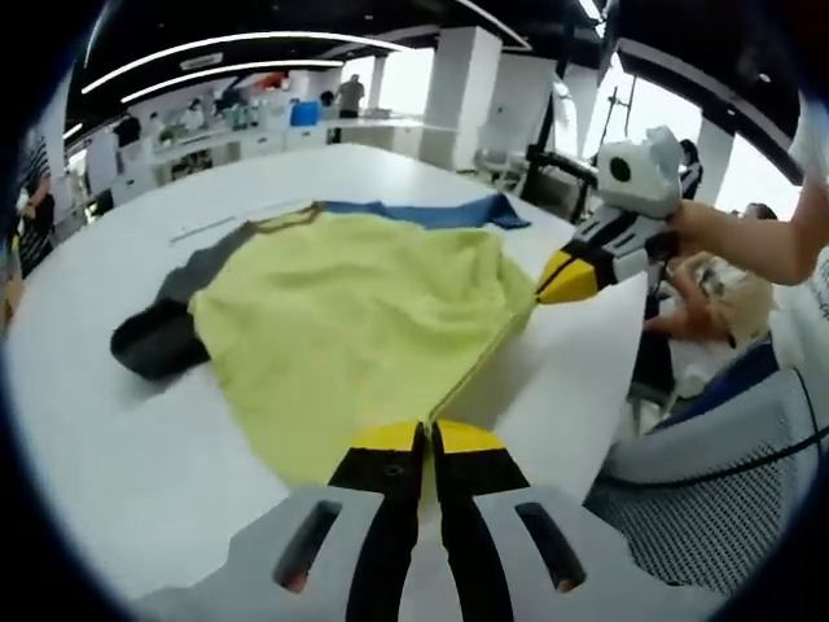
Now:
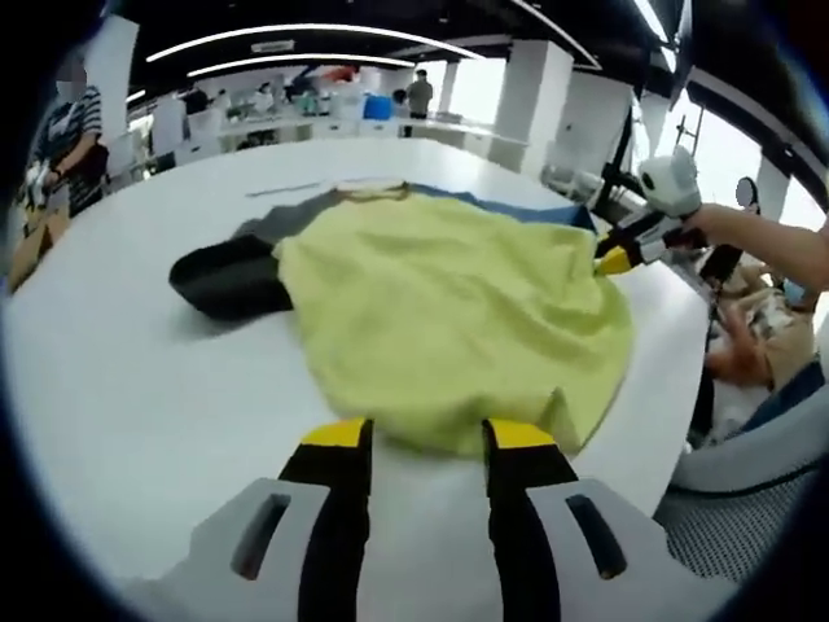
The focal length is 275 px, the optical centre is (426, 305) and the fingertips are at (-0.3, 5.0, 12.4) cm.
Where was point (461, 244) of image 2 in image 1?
[361, 267]
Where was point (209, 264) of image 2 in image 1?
[138, 332]
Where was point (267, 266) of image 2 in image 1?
[185, 323]
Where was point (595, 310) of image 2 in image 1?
[497, 311]
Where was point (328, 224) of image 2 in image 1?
[237, 268]
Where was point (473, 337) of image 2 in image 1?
[373, 362]
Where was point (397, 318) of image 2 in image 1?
[302, 355]
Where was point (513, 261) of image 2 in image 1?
[414, 274]
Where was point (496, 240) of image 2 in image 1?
[398, 255]
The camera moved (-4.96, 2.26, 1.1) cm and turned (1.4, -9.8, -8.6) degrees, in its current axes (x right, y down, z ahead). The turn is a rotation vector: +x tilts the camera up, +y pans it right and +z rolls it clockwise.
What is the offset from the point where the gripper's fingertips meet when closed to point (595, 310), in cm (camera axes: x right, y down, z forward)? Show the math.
In image 1: (497, 311)
Lens distortion: too large to triangulate
Depth by eye ≈ 21.7 cm
Right of the camera ≈ 15.4 cm
Down from the camera ≈ 0.4 cm
From the fingertips = (right, down, depth) - fingertips = (15.4, 0.4, 21.7) - (-0.3, 5.0, 12.4) = (15.7, -4.6, 9.3) cm
Between the fingers? no
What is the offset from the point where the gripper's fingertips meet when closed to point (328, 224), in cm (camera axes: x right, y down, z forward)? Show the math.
In image 1: (237, 268)
Lens distortion: too large to triangulate
Depth by eye ≈ 28.2 cm
Right of the camera ≈ -10.8 cm
Down from the camera ≈ -8.9 cm
From the fingertips = (right, down, depth) - fingertips = (-10.8, -8.9, 28.2) - (-0.3, 5.0, 12.4) = (-10.5, -13.9, 15.8) cm
Between the fingers? no
